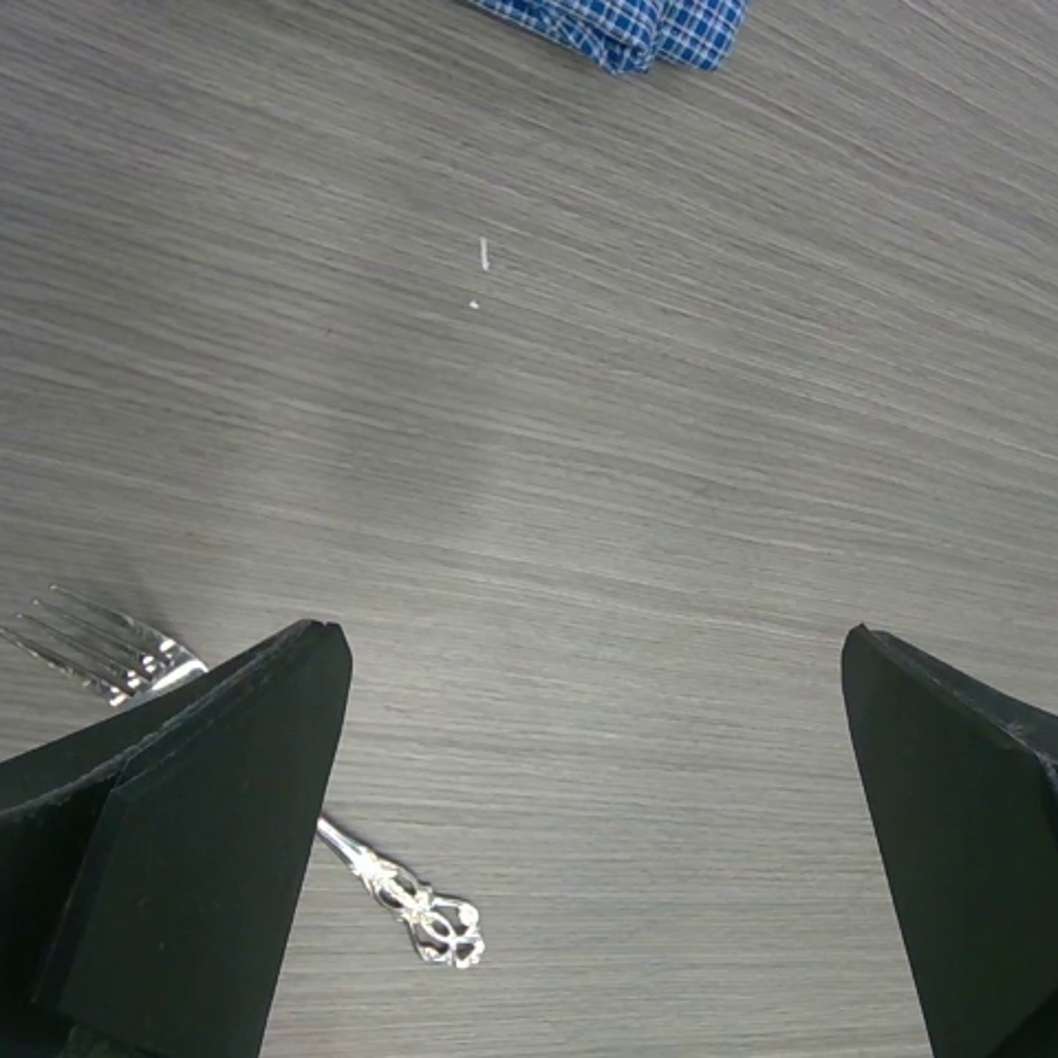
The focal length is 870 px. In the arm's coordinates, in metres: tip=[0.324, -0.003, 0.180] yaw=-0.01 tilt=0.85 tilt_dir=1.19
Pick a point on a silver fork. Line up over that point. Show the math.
Silver fork: at (122, 660)
Spot straight below the gripper: (417, 541)
Offset right in the image ≈ -0.093 m
Offset up in the image ≈ -0.033 m
Image right, in the arm's axes = (cos(yaw), sin(yaw)) = (cos(-0.01), sin(-0.01)) = (1.000, -0.010)
Image up, in the arm's axes = (-sin(yaw), cos(yaw)) = (0.010, 1.000)
Move = offset right · image right + offset up · image up = -0.093 · (1.000, -0.010) + (-0.033) · (0.010, 1.000) = (-0.093, -0.032) m
New position = tip + move = (0.324, -0.003) + (-0.093, -0.032) = (0.231, -0.035) m
Length of the move = √((-0.093)² + (-0.032)²) = 0.098 m
Lined up before the move (within 0.02 m)? 0.098 ≥ 0.02, so no
